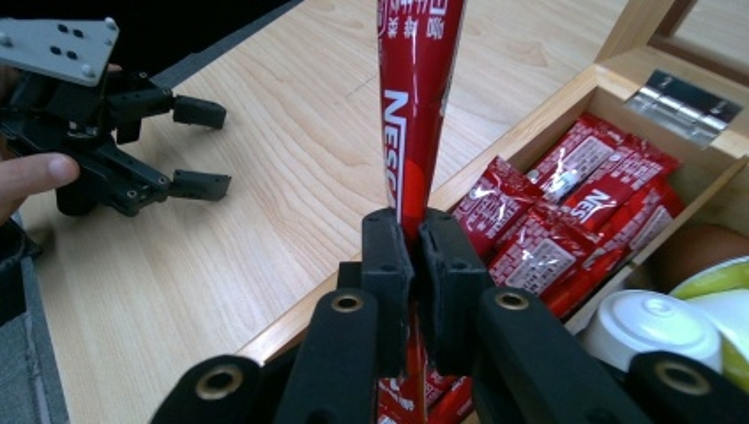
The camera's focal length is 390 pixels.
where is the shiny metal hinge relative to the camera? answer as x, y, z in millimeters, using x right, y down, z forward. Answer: (142, -52, 174)
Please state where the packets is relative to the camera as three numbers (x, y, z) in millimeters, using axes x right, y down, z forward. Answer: (77, 4, 153)
